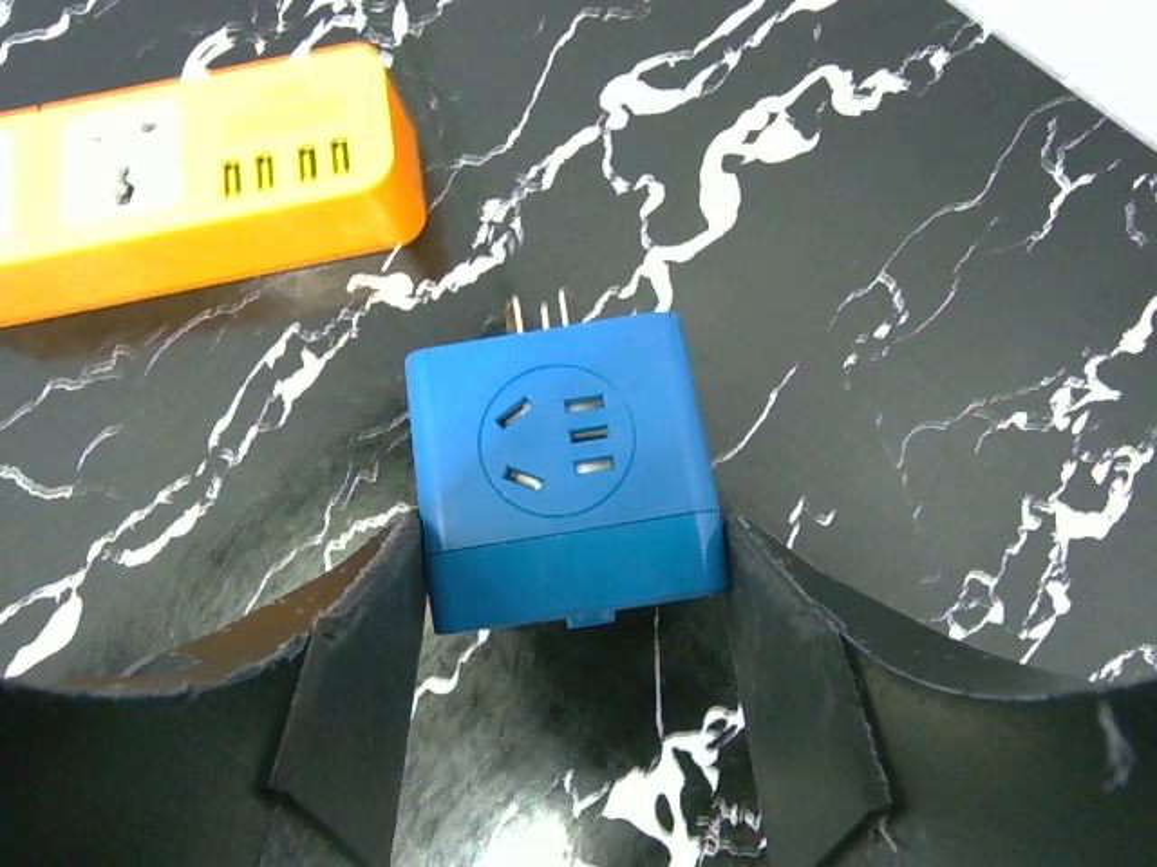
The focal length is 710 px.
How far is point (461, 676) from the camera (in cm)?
18.9
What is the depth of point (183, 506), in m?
0.206
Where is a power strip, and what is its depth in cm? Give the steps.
Location: (263, 167)
Opposite edges: (177, 81), (218, 281)
Apparent size = √((218 - 177)² + (281 - 81)²) = 204 px
True size ≈ 5.7 cm
Depth = focal length × true size / apparent size = 710 × 5.7 / 204 = 19.8 cm
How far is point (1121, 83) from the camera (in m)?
0.211
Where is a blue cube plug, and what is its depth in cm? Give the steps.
Location: (568, 504)
Opposite edges: (544, 331), (584, 624)
Apparent size = √((584 - 544)² + (624 - 331)²) = 296 px
True size ≈ 6.0 cm
Depth = focal length × true size / apparent size = 710 × 6.0 / 296 = 14.4 cm
